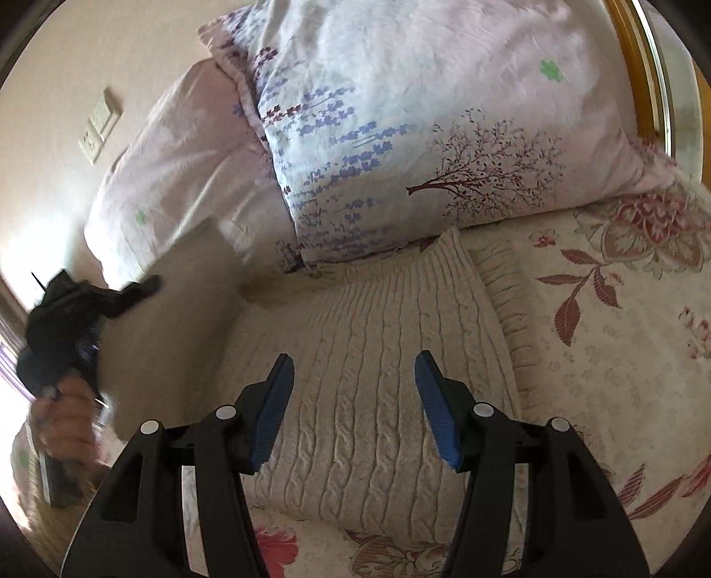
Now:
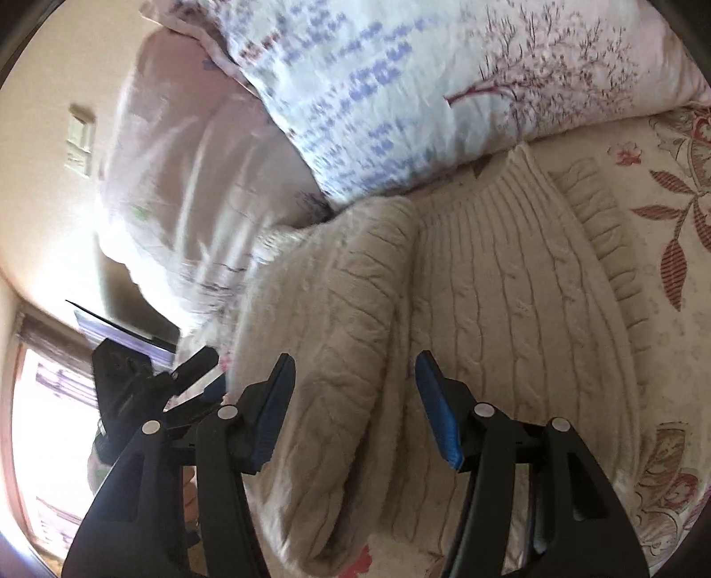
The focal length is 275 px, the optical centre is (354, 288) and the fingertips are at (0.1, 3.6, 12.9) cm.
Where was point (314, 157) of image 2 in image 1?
[300, 214]
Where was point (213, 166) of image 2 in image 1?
[214, 198]
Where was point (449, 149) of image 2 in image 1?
[403, 227]
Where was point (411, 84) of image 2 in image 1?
[384, 174]
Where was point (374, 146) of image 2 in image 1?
[347, 215]
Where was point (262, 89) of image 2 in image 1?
[274, 147]
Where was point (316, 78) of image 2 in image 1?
[318, 152]
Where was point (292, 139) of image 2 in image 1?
[286, 195]
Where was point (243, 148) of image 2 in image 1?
[243, 191]
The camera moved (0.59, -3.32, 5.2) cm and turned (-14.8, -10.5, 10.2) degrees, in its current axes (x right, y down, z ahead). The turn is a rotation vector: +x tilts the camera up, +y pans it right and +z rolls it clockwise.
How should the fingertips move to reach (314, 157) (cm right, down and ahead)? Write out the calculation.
In image 1: (300, 214)
Lens distortion: too large to triangulate
Depth: about 21.3 cm
Right of the camera: about -3.4 cm
Down from the camera: about -11.1 cm
Offset = (right, down, depth) - fingertips = (-3.4, -11.1, 21.3) - (0.1, 3.6, 12.9) = (-3.5, -14.7, 8.4) cm
Is that point where the fingertips would close? no
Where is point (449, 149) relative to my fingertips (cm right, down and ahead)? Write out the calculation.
In image 1: (403, 227)
Lens distortion: too large to triangulate
Depth: about 16.4 cm
Right of the camera: about 6.6 cm
Down from the camera: about -9.6 cm
Offset = (right, down, depth) - fingertips = (6.6, -9.6, 16.4) - (0.1, 3.6, 12.9) = (6.5, -13.2, 3.5) cm
Is that point where the fingertips would close? no
